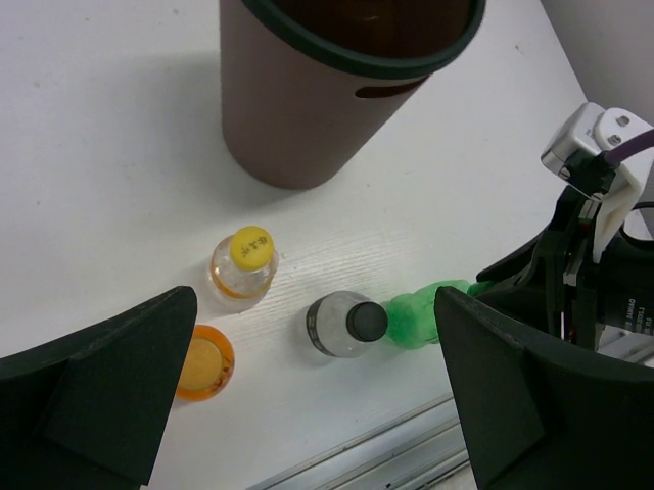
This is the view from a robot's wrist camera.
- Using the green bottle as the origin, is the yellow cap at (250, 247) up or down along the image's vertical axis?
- up
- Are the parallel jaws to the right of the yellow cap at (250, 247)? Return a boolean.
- true
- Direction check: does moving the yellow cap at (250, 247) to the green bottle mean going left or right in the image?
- right
